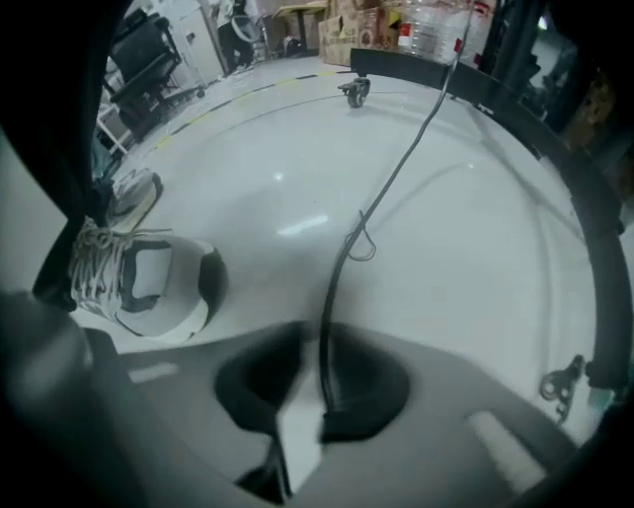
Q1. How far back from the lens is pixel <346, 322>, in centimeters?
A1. Pixel <346, 322> sits about 15.8cm away.

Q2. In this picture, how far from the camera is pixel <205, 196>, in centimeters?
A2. Roughly 21.6cm.

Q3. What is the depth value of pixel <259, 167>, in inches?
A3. Approximately 8.4in.

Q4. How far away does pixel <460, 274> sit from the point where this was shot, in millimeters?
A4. Pixel <460, 274> sits about 148mm away.

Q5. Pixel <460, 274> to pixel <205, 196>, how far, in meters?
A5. Close to 0.394m.

